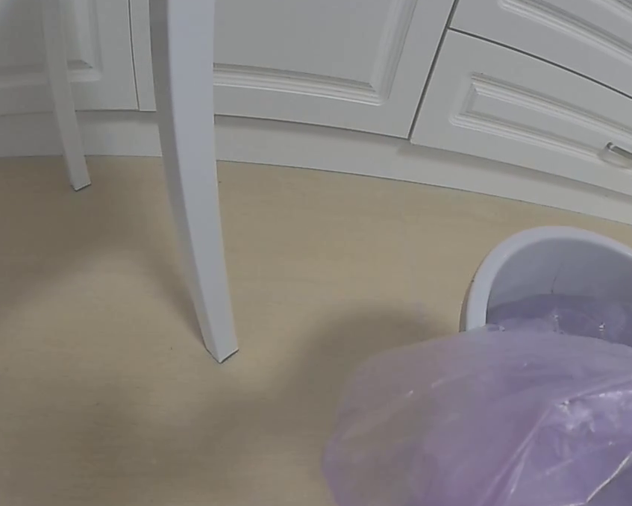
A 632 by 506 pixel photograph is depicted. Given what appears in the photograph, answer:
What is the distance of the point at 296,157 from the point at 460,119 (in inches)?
10.29

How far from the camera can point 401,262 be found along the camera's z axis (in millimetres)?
523

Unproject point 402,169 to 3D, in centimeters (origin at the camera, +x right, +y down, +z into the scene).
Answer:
(14.0, -14.3, 64.1)

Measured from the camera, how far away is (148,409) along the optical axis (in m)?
0.357

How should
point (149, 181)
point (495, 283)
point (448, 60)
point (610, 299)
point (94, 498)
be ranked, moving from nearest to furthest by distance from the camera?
point (495, 283) < point (610, 299) < point (94, 498) < point (448, 60) < point (149, 181)

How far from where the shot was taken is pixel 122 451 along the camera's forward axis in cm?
32.6

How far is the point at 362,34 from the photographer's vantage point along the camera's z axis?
0.481m

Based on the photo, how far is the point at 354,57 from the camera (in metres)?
0.504

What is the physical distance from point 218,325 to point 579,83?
1.946ft

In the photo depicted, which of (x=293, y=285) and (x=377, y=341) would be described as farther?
(x=293, y=285)

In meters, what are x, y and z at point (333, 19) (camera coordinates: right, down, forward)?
(0.009, -0.297, 0.470)

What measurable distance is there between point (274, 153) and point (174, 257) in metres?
0.236

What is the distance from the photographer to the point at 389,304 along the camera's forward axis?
0.471m

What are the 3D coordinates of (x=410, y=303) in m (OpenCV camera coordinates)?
(0.116, 0.062, 0.474)

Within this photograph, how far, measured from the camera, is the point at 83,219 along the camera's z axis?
1.735ft

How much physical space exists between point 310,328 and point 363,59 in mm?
358

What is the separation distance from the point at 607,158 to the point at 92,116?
85.4cm

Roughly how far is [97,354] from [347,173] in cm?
45.1

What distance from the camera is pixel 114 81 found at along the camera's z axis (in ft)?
1.738

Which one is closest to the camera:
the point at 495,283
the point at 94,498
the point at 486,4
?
the point at 495,283

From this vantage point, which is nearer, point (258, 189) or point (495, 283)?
point (495, 283)

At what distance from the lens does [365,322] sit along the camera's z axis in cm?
44.9

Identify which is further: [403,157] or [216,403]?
[403,157]
